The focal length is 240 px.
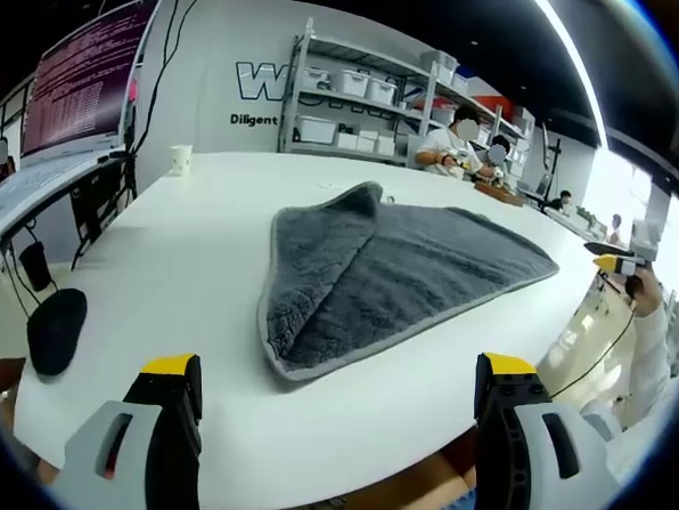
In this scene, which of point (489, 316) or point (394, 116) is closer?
point (489, 316)

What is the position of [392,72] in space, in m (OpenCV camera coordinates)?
(0.683, -2.298, 2.358)

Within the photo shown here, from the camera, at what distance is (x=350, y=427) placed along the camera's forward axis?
0.125m

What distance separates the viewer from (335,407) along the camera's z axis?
0.137 meters

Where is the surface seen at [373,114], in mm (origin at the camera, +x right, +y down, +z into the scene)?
(446, -1823, 2748)

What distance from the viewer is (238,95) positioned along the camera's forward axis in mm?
2037

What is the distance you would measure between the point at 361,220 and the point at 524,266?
1.136 feet

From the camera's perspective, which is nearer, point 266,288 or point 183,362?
point 183,362

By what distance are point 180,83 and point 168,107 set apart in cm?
29.3

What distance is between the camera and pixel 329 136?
237.0 centimetres

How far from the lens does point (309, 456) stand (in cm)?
10.3

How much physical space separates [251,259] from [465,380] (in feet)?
0.839

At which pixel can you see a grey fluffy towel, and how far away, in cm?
[387,275], 27.7 cm

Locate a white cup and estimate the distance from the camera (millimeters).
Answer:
(180,159), 523 millimeters

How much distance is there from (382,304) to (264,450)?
168 mm

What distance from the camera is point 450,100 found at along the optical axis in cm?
285.2

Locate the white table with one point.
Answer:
(194,264)

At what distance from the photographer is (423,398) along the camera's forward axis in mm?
148

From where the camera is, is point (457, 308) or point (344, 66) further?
point (344, 66)

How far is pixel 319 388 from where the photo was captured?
0.487 feet
